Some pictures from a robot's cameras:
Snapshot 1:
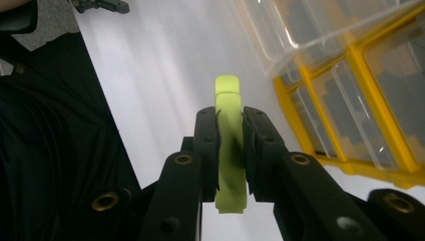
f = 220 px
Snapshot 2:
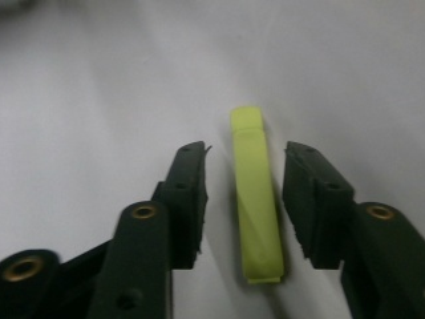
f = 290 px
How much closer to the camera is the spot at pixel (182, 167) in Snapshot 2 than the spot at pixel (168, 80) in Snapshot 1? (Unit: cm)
33.2 cm
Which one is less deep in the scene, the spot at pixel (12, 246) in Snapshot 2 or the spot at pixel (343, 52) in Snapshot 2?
The spot at pixel (12, 246) in Snapshot 2
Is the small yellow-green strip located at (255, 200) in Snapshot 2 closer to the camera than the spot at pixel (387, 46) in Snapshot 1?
Yes
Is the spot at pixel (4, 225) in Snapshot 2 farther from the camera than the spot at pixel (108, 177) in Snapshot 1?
No
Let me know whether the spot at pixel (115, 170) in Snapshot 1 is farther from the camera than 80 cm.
No
